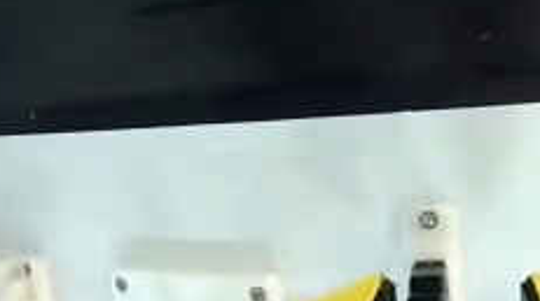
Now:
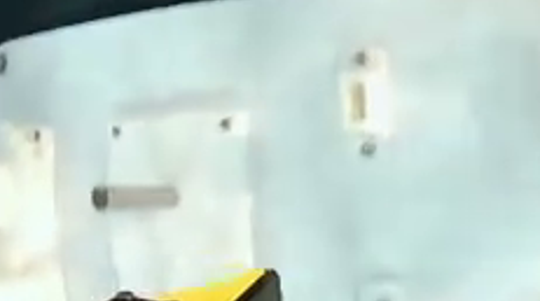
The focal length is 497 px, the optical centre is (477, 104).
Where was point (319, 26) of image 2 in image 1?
[365, 168]
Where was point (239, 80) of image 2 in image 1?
[274, 230]
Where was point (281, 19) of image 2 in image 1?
[315, 156]
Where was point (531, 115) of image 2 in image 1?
out of view
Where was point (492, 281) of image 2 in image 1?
out of view
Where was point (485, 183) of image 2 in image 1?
out of view
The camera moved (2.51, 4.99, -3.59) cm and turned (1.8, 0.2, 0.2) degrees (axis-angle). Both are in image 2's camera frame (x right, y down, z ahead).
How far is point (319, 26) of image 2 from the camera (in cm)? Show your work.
Match in image 1: (365, 168)
Lens distortion: too large to triangulate
Depth ~ 17.0 cm
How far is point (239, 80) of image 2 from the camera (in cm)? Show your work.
Match in image 1: (274, 230)
Lens distortion: too large to triangulate
Depth ~ 16.5 cm
